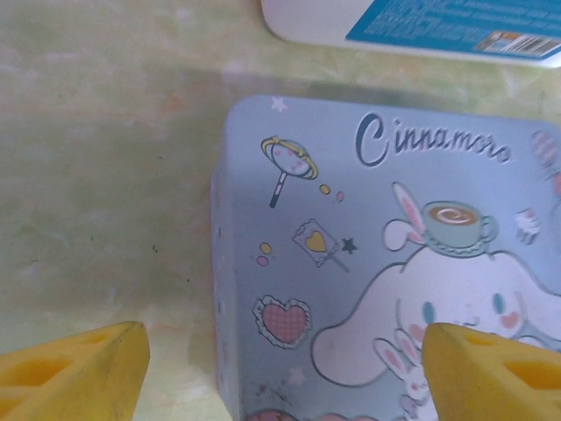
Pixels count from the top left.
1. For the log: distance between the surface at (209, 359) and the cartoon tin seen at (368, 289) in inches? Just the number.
3.7
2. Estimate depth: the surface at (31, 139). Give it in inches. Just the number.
6.5
